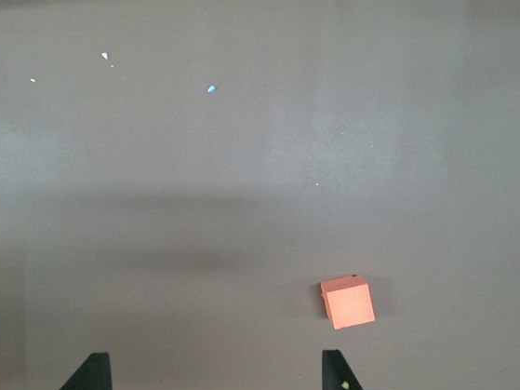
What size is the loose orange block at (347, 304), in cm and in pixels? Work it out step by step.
True size ≈ 7.7 cm
Edge pixels: (342, 276), (352, 325)
Size in pixels = √((352 − 342)² + (325 − 276)²) = 50 px
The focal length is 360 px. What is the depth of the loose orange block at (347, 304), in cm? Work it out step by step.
Depth = focal length × true size / size in pixels = 360 × 7.7 / 50 = 55.4 cm
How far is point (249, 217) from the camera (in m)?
0.582
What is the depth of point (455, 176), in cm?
55.0
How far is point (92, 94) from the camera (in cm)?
57.1
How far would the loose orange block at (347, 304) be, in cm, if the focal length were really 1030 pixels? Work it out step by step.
Depth = focal length × true size / size in pixels = 1030 × 7.7 / 50 = 158.6 cm
